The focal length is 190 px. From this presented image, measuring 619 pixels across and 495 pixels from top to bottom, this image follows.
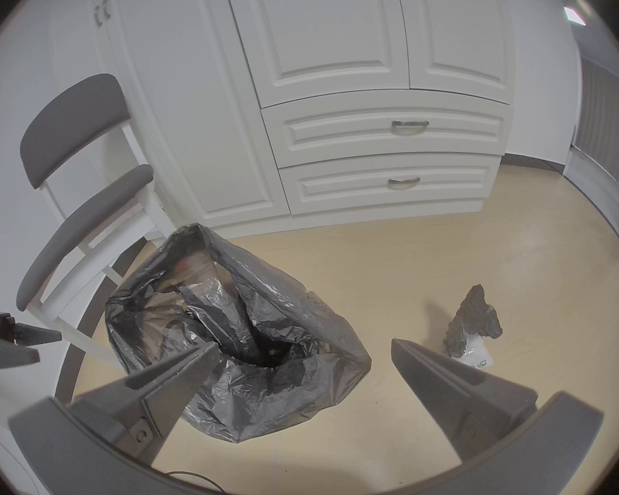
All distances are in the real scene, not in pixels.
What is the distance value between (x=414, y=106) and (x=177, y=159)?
741mm

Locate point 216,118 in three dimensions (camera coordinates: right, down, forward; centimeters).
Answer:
(-26.0, -36.9, 42.6)

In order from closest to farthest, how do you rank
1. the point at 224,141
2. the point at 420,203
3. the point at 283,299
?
the point at 283,299 < the point at 224,141 < the point at 420,203

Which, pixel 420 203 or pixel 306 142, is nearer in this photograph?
pixel 306 142

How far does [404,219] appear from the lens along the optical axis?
2.213 feet

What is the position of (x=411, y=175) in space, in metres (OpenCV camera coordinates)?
(0.333, -0.235, 0.543)

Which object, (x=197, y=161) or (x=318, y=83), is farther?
(x=197, y=161)

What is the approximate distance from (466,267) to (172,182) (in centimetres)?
104.5

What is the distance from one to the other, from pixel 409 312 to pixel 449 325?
0.371ft

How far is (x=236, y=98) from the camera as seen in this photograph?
0.394 metres

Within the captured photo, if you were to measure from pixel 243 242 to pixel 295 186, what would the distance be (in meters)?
0.329

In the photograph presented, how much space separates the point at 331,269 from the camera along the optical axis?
574 millimetres

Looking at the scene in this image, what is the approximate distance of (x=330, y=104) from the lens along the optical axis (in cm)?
41.0

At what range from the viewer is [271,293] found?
16.7cm

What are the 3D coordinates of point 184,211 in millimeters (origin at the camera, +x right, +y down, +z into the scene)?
(-510, -149, 660)

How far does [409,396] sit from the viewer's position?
296 millimetres

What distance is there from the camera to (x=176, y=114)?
40.1 centimetres

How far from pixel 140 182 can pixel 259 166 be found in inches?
14.98

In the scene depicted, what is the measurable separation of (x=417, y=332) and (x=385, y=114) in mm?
563

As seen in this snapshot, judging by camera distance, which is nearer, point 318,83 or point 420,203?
point 318,83

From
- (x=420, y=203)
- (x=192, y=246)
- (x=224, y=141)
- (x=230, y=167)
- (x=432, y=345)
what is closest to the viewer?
(x=192, y=246)

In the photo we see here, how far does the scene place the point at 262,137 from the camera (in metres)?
0.477

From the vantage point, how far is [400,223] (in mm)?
662
